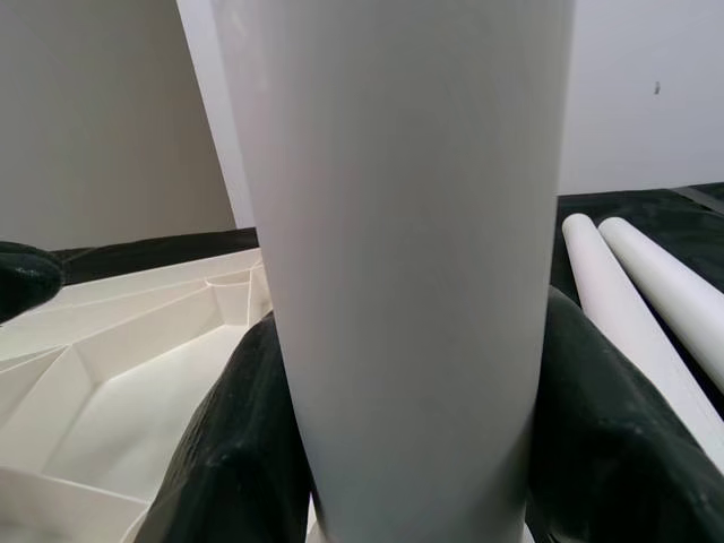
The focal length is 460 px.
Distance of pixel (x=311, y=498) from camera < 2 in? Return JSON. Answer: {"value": false}
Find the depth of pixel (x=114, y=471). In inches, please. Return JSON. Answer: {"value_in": 9.2}
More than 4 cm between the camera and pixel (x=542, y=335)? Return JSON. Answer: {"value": true}
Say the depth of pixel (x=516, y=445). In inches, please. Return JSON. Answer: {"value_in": 2.4}
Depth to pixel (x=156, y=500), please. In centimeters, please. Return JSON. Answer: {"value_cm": 5.7}
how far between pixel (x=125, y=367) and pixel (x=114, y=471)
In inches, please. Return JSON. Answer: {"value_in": 3.6}
